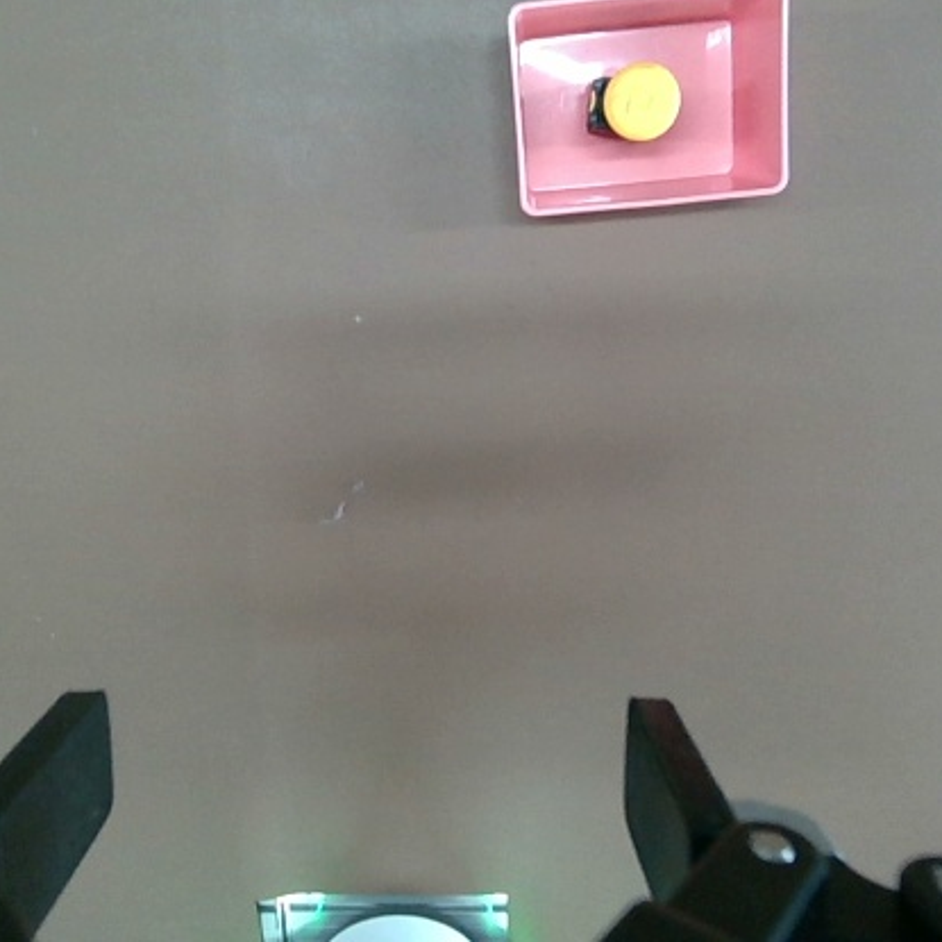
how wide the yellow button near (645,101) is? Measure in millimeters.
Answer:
Roughly 39mm.
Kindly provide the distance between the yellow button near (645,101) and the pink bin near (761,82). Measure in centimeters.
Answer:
Around 8.5cm.
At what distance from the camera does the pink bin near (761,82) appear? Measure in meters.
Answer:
Maybe 0.486m.
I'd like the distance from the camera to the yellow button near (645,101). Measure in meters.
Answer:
0.449m or so.
